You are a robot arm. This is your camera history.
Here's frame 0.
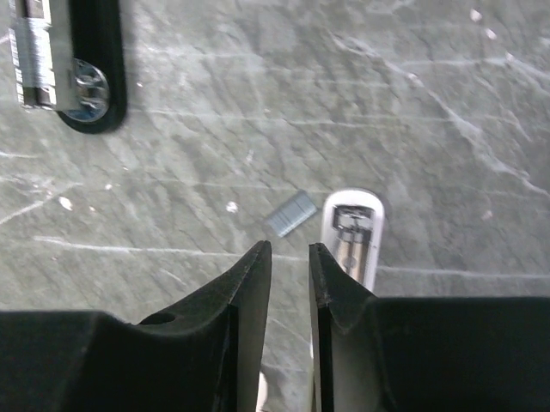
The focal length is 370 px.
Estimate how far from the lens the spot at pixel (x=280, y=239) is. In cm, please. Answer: about 20.2 centimetres
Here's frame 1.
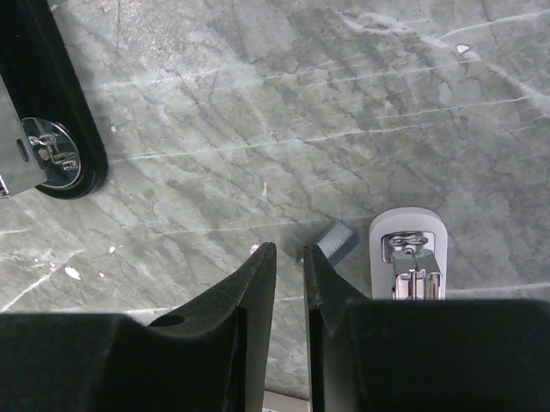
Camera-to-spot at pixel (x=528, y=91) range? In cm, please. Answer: about 11.7 centimetres
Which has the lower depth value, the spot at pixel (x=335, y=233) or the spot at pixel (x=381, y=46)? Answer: the spot at pixel (x=381, y=46)
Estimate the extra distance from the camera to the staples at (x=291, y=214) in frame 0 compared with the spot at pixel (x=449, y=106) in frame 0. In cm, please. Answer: about 3.0 centimetres
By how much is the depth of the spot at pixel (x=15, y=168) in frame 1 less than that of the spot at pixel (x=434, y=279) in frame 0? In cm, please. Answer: 6.4 centimetres
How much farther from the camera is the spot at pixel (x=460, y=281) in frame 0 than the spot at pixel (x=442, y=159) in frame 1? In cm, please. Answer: 6.1 centimetres
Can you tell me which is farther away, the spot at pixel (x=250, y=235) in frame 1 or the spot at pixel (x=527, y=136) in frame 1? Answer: the spot at pixel (x=250, y=235) in frame 1
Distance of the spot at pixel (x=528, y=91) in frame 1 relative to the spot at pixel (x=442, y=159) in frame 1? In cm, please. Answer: about 3.5 centimetres
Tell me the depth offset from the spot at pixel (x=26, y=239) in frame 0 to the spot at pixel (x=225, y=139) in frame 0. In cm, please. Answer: about -3.9 centimetres
